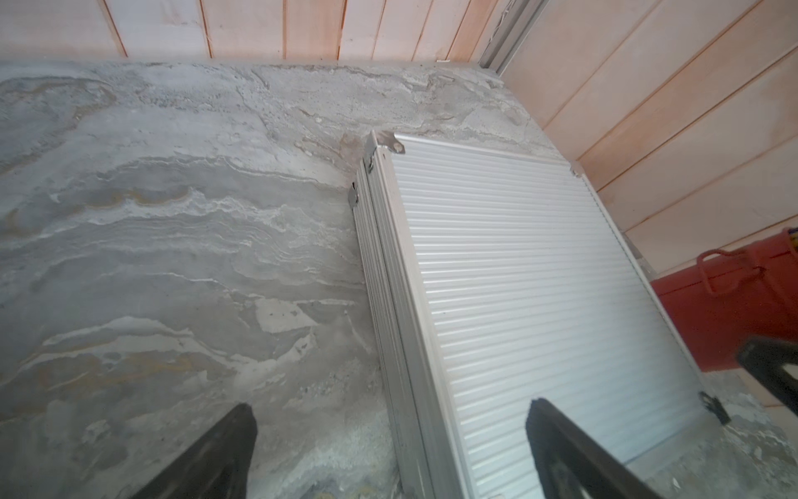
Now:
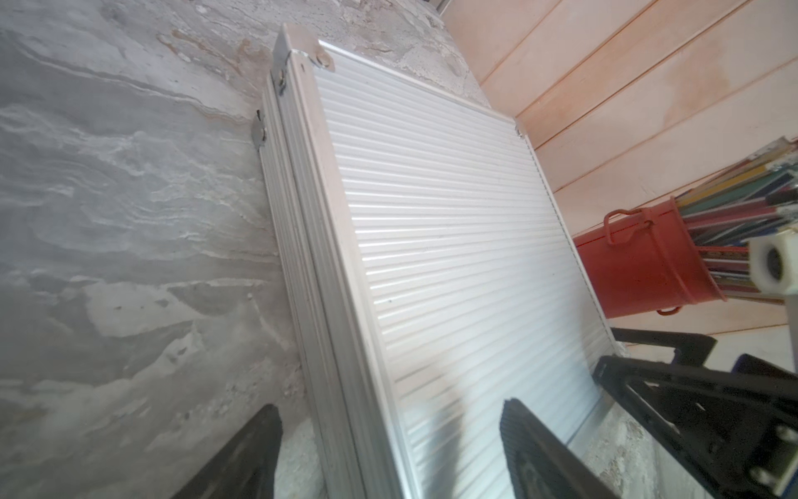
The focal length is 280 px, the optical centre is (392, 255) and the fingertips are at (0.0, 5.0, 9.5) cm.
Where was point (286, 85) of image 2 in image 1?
[373, 167]
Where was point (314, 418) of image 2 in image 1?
[389, 409]
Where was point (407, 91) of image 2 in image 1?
[465, 157]
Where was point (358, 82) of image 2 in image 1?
[423, 158]
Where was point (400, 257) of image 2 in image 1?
[455, 282]
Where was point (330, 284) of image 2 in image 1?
[402, 307]
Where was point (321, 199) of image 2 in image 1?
[395, 242]
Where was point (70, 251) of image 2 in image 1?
[249, 279]
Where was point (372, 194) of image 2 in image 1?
[433, 236]
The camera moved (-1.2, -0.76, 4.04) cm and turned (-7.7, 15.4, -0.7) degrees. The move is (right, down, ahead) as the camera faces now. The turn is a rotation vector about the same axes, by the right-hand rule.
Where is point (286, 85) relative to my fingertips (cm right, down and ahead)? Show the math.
Same point in image 1: (373, 167)
Lens distortion: small
With the camera's turn undone = (373, 167) rotated by (7.7, -15.4, 0.7) degrees = (292, 116)
Parallax in y = 116 - 85 = 31 px
Pixels from centre = 116 - 255 = -139 px
Depth = (focal length × move down - pixels from centre × move ahead) / parallax = (280 × (-0.76) - (-139) × 4.04) / 31 = (-212.8 - (-561.56)) / 31 = 348.76 / 31 = 11.3 cm
Right of the camera ≈ -4.2 cm
Down from the camera ≈ -6.5 cm
From the fingertips = (right, down, depth) - fingertips = (-4.2, -6.5, 11.3) - (0.0, 5.0, 9.5) = (-4.2, -11.5, 1.8) cm
Between the fingers? no
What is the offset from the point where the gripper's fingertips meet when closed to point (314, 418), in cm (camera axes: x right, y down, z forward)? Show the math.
Same point in image 1: (389, 409)
Lens distortion: small
With the camera's turn undone = (389, 409) rotated by (7.7, -15.4, 0.7) degrees = (313, 367)
Parallax in y = 367 - 418 = -51 px
Pixels from centre = 367 - 255 = 112 px
Depth = (focal length × move down - pixels from centre × move ahead) / parallax = (280 × (-0.76) - 112 × 4.04) / (-51) = (-212.8 - 452.48) / (-51) = -665.28 / (-51) = 13.0 cm
Right of the camera ≈ -3.6 cm
Down from the camera ≈ 7.1 cm
From the fingertips = (right, down, depth) - fingertips = (-3.6, 7.1, 13.0) - (0.0, 5.0, 9.5) = (-3.6, 2.1, 3.5) cm
Between the fingers? no
